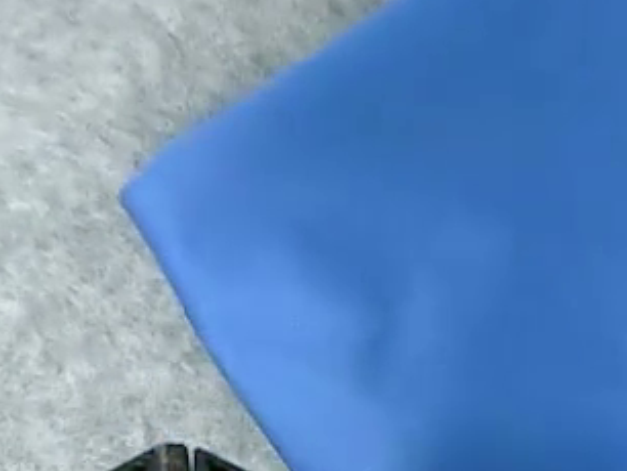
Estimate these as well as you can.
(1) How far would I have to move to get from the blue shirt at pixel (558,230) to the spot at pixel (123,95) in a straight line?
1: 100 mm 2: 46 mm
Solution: 1
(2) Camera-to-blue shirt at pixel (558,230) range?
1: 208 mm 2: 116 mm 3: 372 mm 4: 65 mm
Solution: 1
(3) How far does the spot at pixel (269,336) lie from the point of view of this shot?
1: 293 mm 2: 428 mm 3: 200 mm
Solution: 3
